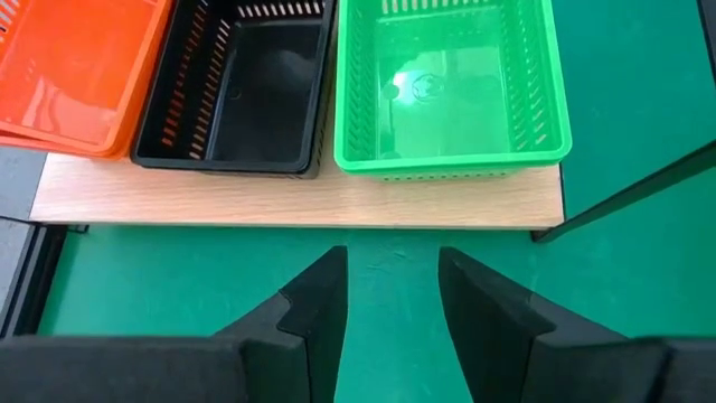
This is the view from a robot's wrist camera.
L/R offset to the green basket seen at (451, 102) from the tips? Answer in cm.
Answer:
right by 5.0
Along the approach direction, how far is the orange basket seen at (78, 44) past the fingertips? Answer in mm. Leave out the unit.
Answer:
216
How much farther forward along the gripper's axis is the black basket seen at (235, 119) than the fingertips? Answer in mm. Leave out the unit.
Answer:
187
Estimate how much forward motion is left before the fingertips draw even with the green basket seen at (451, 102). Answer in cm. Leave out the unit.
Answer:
15.6
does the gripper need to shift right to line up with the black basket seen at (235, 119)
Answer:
No
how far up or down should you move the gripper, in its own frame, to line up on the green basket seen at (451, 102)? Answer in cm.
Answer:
up by 3.7
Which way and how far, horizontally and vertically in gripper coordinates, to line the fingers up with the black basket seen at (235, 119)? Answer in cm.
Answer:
left by 10.7; up by 2.3
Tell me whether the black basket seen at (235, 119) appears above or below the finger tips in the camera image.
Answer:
Above
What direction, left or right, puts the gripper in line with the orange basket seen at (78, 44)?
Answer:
left
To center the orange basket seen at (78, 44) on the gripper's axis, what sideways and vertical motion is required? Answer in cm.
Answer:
left by 23.7; up by 7.9
